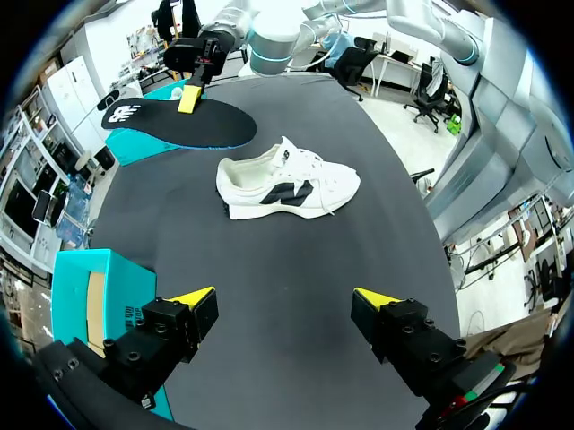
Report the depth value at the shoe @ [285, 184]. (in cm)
32.2 centimeters.
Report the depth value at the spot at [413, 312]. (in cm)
6.1 centimeters.
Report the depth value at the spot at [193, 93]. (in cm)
19.4 centimeters.
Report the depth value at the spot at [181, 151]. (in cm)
50.1 centimeters.
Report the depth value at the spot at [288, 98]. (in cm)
64.9 centimeters.
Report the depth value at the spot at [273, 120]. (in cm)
56.2 centimeters.
